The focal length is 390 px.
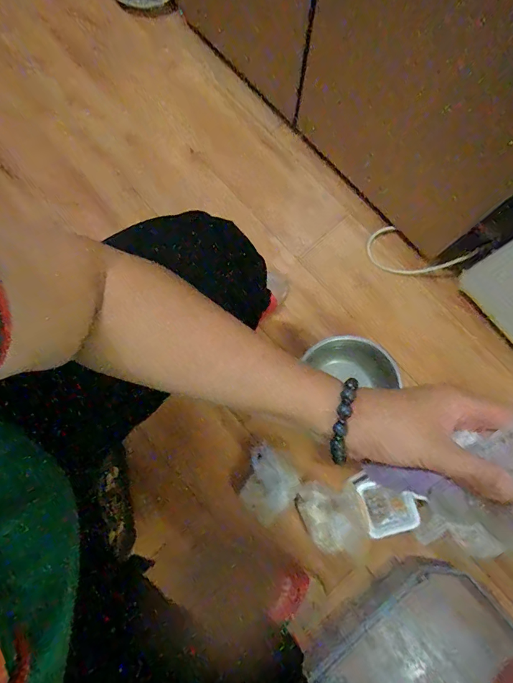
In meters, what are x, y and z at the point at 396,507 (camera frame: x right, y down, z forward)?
(0.246, 0.294, 0.689)

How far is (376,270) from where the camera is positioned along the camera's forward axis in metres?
0.890

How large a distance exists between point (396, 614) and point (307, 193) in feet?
3.039

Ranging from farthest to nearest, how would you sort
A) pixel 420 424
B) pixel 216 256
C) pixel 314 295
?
pixel 314 295 > pixel 216 256 > pixel 420 424

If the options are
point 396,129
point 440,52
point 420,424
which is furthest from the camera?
point 396,129

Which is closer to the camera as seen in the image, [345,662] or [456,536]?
[456,536]

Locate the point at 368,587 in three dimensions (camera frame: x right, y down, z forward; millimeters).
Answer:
(214, 468, 743)

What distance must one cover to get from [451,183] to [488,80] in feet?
0.563

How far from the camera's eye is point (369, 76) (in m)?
0.725

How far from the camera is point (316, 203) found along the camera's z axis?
88.8cm

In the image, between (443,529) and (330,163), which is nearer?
(443,529)

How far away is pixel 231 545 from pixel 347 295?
0.589 meters

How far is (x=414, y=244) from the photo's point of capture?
0.841 metres

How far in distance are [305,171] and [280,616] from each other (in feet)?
2.853

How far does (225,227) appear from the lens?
411mm

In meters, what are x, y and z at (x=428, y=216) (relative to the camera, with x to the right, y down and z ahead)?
(0.360, -0.262, 0.817)

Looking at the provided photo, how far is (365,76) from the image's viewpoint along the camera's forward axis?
2.381ft

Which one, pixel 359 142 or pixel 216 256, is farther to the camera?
pixel 359 142

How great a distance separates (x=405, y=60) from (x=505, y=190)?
299 mm

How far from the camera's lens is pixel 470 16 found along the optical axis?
62.4 cm

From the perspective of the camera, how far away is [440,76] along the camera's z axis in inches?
27.45

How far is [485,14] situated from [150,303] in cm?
73.5

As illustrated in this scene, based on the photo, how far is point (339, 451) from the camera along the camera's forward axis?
0.914 feet
